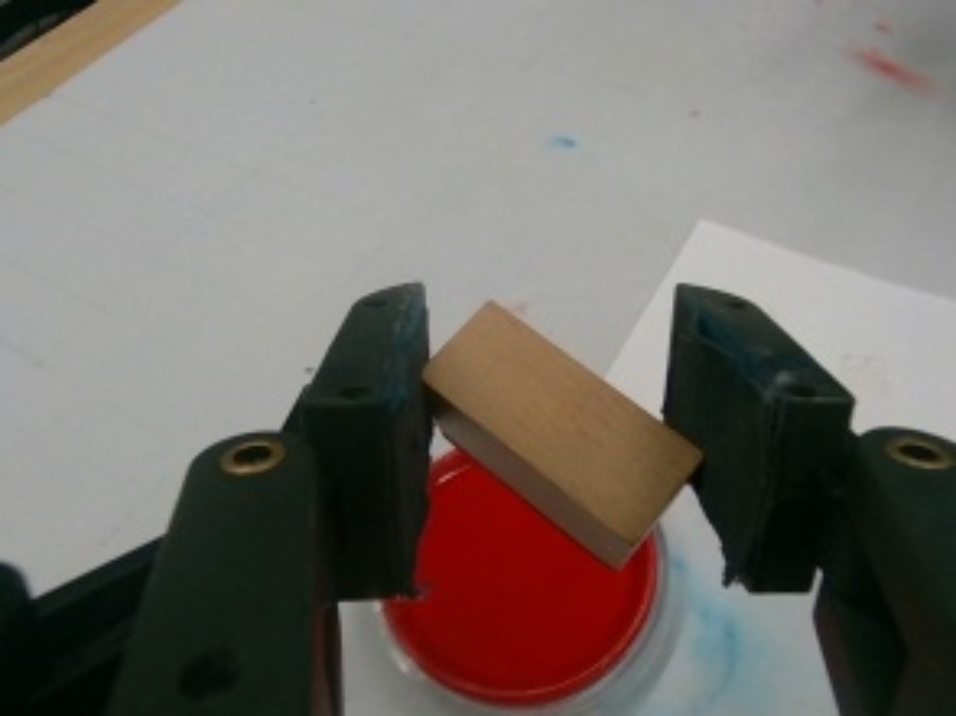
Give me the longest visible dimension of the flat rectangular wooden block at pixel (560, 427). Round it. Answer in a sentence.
The estimated length of the flat rectangular wooden block at pixel (560, 427) is 0.03 m.
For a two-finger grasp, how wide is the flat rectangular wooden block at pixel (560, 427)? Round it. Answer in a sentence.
Measured across, the flat rectangular wooden block at pixel (560, 427) comes to 0.02 m.
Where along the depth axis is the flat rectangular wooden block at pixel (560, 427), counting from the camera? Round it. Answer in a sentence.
From the viewpoint of this photo, the flat rectangular wooden block at pixel (560, 427) is 0.09 m away.
